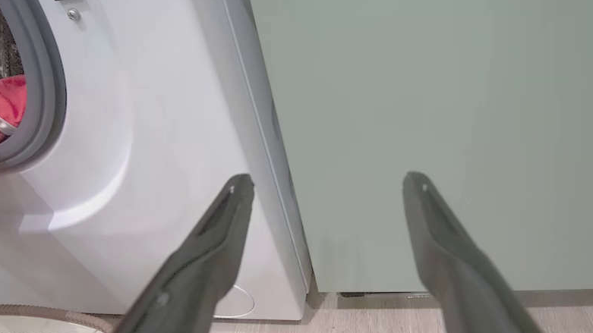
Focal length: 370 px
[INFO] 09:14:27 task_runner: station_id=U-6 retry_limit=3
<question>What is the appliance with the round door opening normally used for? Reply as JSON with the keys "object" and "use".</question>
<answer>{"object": "washing machine", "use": "washing clothes"}</answer>
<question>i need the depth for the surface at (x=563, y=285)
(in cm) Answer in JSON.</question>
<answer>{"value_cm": 44.8}</answer>
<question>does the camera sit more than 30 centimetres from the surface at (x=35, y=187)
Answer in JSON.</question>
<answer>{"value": true}</answer>
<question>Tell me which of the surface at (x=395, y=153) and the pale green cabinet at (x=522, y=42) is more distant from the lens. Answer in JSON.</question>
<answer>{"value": "surface at (x=395, y=153)"}</answer>
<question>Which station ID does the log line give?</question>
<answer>The log line gives the station ID as U-6.</answer>
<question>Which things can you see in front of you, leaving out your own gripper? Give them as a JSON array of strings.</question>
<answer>["white washing machine", "red fabric", "pale green panel", "light wood-look floor", "edge of a round light-coloured object"]</answer>
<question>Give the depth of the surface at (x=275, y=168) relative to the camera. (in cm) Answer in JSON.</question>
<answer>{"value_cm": 37.2}</answer>
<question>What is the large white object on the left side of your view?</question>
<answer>A front-loading washing machine</answer>
